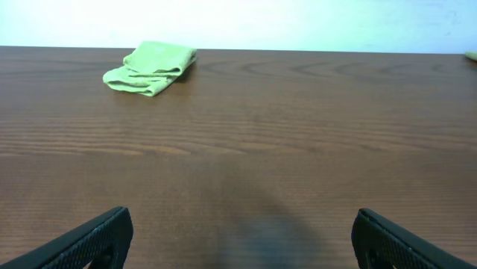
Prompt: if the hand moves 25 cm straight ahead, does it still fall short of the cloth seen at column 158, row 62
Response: yes

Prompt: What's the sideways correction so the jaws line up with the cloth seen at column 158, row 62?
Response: 154 mm left

